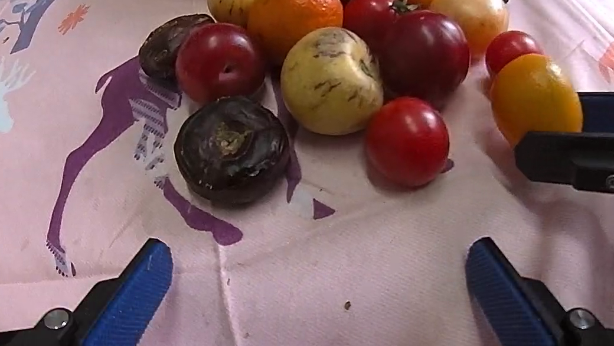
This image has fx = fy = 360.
width check, the red tomato @ <407, 135> vs 60 mm: is it wider
True or false?
False

width check, the tan round fruit @ <332, 90> vs 20 mm: is it wider
True or false?
True

Estimate how far from the lens the tan round fruit @ <332, 90> is. (Unit: millimetres) Digits only.
123

